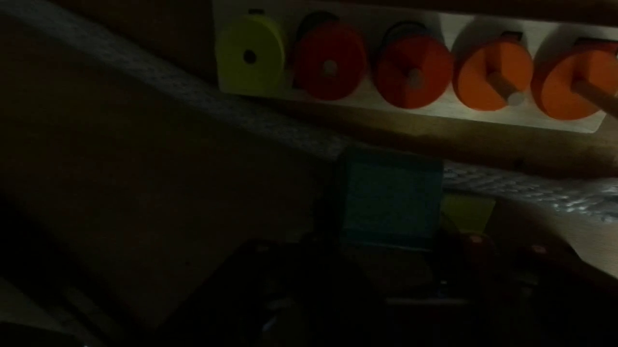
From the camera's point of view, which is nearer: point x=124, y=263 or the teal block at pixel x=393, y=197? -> teal block at pixel x=393, y=197
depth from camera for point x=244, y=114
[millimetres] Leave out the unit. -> 214
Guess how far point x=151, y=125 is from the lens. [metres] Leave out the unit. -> 0.241
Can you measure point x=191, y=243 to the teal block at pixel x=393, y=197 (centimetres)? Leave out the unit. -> 20.9
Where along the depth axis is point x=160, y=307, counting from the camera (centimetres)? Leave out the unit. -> 35.2
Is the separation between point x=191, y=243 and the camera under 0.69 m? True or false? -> true
